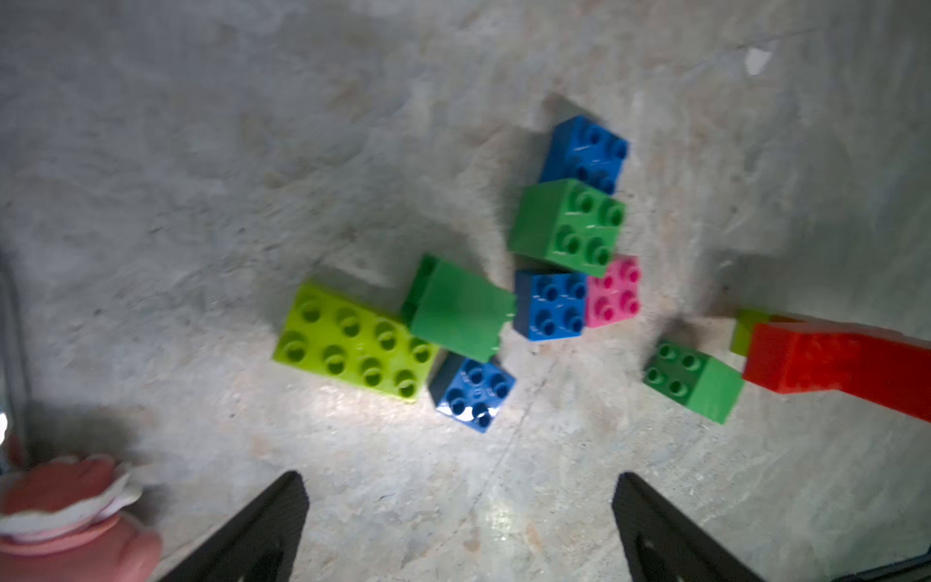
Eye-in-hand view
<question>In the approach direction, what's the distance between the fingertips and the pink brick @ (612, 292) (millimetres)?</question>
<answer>93 mm</answer>
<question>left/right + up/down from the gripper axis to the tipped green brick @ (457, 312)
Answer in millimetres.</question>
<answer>1 mm left and 21 mm up</answer>
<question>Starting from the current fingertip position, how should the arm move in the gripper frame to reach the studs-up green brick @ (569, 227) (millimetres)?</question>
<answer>45 mm right, 51 mm up and 71 mm forward</answer>
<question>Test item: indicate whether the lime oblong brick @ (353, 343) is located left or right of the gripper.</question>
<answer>left</answer>
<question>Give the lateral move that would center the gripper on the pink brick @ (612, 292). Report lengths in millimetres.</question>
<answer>81 mm right</answer>
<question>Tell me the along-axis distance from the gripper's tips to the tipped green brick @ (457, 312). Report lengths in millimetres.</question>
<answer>56 mm</answer>
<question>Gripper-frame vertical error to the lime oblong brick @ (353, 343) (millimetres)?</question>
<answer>9 mm up</answer>
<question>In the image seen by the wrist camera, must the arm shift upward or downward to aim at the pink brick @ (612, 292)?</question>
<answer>up</answer>
